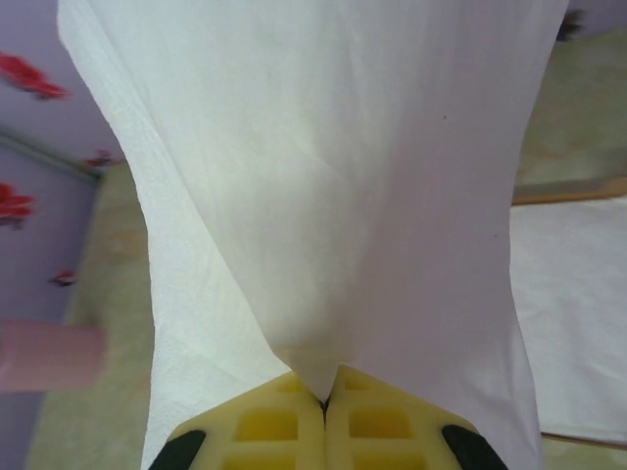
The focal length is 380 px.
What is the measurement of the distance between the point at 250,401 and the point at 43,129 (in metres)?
0.836

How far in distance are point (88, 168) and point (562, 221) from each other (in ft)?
2.899

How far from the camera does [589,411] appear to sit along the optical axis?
11.86 inches

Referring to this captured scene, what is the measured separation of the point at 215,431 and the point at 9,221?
0.868m

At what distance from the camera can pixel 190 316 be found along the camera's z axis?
0.131m

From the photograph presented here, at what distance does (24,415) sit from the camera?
0.719 m

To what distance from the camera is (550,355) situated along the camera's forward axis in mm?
324

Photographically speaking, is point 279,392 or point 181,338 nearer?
point 279,392

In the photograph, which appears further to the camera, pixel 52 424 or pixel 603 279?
pixel 52 424

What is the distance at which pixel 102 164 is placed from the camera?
825mm

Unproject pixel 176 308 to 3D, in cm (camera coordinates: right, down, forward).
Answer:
(-4.9, 2.6, 13.3)

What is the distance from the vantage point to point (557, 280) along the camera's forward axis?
0.339 meters

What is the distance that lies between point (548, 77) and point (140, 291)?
0.657 meters

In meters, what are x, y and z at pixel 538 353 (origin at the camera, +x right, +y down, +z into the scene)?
(0.193, 0.103, 0.328)

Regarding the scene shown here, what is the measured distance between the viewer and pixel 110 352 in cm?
63.6

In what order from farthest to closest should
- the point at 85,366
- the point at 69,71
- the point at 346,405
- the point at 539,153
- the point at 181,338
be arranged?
the point at 85,366 > the point at 69,71 > the point at 539,153 > the point at 181,338 > the point at 346,405

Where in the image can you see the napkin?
(333, 196)

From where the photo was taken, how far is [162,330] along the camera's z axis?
13.5 cm
